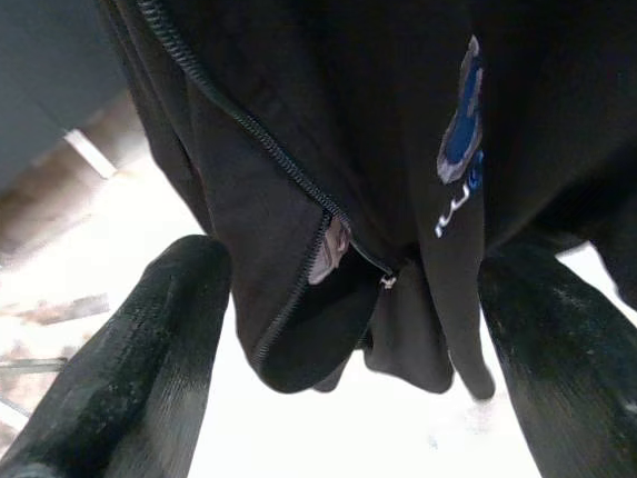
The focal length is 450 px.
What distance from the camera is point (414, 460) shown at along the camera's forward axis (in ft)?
2.112

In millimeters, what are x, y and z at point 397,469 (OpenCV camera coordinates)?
(114, 334, 644)

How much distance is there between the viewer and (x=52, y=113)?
3.074ft

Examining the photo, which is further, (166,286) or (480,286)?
(480,286)

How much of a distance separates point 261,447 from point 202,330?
71.3cm

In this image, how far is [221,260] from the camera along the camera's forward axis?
0.095 meters

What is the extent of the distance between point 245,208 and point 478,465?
2.079 ft

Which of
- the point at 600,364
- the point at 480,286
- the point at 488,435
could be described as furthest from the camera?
the point at 488,435

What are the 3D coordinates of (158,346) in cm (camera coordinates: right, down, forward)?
(-2.2, 1.5, 6.2)

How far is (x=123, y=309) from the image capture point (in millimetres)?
73

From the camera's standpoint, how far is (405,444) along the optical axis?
2.158 ft

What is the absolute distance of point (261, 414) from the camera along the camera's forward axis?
0.741m

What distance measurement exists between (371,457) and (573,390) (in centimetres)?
67.1

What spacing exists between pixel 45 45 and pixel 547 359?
1.057 meters

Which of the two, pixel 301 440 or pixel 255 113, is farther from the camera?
pixel 301 440

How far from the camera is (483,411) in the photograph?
0.653 metres

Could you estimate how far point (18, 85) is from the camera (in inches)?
34.50

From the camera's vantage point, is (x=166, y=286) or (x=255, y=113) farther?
(x=255, y=113)

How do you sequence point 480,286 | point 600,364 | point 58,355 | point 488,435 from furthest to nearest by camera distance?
point 58,355 > point 488,435 > point 480,286 > point 600,364

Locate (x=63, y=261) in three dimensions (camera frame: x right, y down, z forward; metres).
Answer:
(-0.598, 0.054, 1.060)

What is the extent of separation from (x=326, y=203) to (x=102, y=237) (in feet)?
3.496

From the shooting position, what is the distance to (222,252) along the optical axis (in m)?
0.096
